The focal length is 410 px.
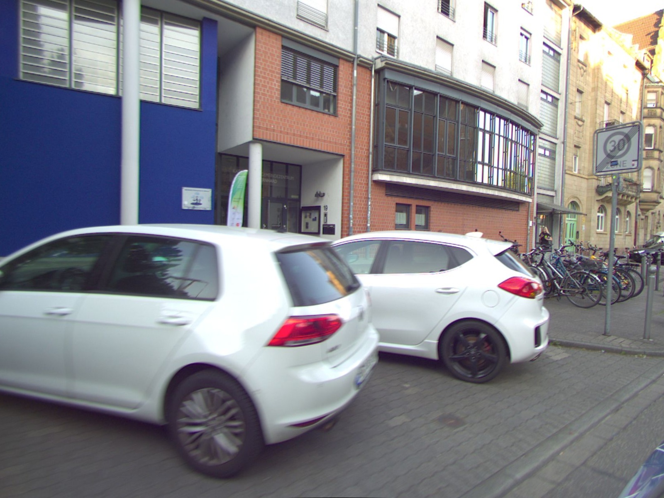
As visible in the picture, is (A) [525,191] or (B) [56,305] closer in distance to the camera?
(B) [56,305]

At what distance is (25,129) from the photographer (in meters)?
10.1

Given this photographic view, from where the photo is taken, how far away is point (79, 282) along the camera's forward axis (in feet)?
9.61

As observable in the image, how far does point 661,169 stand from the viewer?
119ft

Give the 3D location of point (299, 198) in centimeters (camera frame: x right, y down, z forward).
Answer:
(-132, -205, 1715)

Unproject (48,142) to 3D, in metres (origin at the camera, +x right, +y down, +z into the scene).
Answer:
(-7.05, -2.55, 10.35)

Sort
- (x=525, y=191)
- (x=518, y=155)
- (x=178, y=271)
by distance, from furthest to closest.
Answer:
(x=518, y=155)
(x=525, y=191)
(x=178, y=271)

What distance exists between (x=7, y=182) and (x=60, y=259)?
30.4 feet

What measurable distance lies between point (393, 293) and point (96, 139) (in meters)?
9.83

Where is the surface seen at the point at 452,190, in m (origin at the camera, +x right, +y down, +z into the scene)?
(5.60, -2.60, 18.91)

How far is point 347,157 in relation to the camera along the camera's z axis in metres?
14.9

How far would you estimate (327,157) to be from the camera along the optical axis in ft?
50.7

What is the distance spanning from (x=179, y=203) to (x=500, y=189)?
14.8 meters

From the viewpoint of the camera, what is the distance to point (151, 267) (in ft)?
9.13

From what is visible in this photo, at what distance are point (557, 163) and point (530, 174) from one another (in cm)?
536

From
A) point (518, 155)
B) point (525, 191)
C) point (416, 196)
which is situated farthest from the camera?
point (518, 155)

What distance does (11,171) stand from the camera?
1004 centimetres

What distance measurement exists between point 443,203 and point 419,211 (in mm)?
1094

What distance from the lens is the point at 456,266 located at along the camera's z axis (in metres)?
4.31

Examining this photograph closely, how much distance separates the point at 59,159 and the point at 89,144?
76 cm

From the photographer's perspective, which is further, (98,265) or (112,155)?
(112,155)

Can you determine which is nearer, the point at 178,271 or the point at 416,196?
the point at 178,271

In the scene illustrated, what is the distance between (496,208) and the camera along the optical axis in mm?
21208
